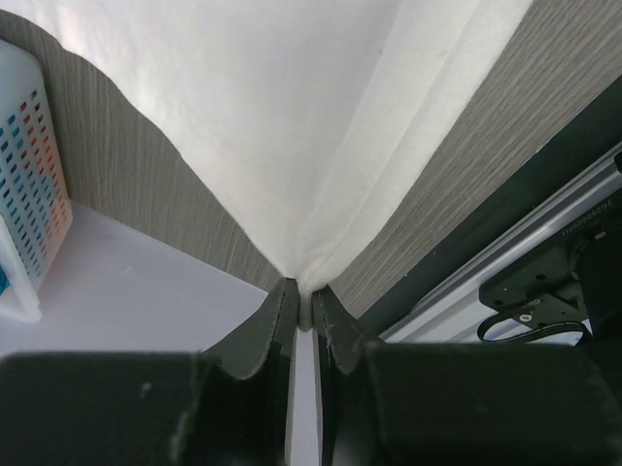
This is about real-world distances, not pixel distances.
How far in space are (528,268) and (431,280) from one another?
0.073m

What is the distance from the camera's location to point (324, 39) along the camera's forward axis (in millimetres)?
184

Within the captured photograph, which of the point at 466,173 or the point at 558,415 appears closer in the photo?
the point at 558,415

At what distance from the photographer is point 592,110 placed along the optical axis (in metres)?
0.188

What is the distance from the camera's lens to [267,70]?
0.659 feet

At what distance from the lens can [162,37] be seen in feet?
0.679

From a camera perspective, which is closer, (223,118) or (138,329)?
(223,118)

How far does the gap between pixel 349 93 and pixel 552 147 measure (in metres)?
0.116

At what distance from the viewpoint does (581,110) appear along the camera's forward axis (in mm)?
187

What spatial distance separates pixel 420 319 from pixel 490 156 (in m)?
0.176

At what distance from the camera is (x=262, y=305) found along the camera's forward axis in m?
0.108

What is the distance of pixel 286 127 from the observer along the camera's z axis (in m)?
0.218

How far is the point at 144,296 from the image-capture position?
419 millimetres

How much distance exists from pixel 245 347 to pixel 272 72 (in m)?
0.164

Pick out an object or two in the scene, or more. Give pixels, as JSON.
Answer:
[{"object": "white cloth", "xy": [321, 146]}]

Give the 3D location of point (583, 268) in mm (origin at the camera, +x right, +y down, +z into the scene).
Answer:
(156, 19, 217)

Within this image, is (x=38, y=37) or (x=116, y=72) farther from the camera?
(x=38, y=37)

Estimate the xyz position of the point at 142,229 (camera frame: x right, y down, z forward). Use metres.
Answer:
(-0.167, -0.006, 0.374)
